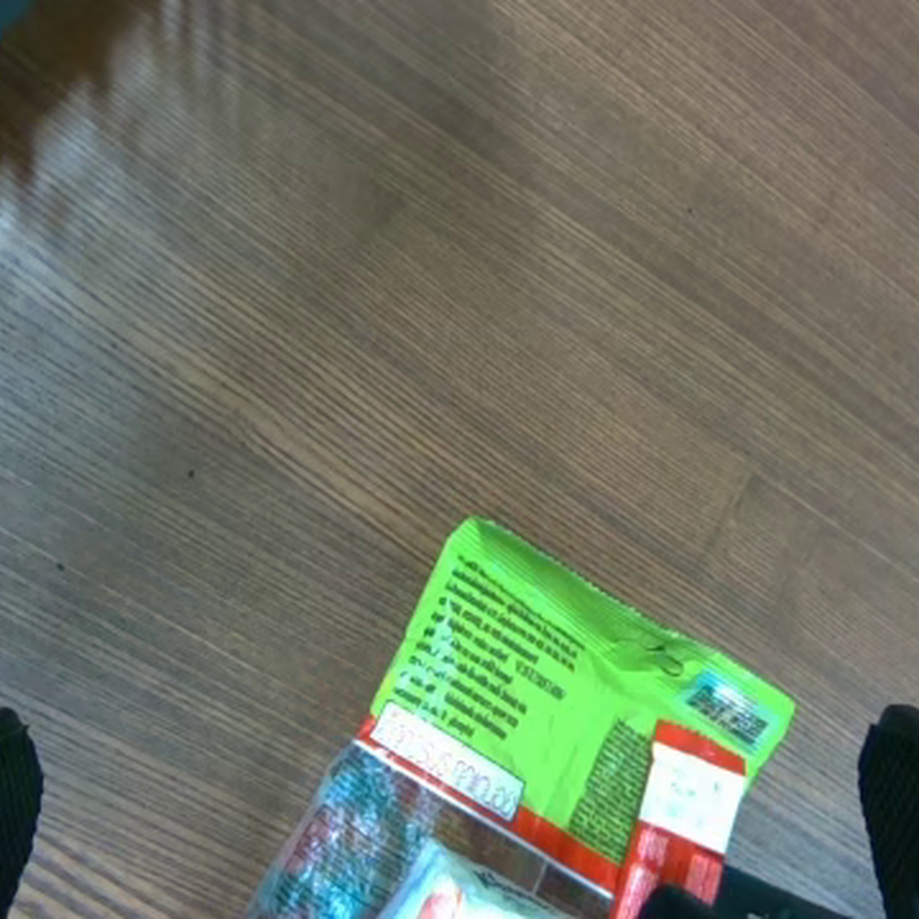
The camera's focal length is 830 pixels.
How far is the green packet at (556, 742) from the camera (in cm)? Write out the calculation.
Actual size: about 7.6 cm
Edges: (506, 831), (632, 609)
Apparent size = sqrt((632 - 506)^2 + (831 - 609)^2) = 255 px
Depth = focal length * actual size / apparent size = 830 * 7.6 / 255 = 24.7 cm
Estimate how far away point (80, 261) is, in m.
0.252
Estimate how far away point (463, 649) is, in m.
0.246
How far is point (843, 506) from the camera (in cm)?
32.4
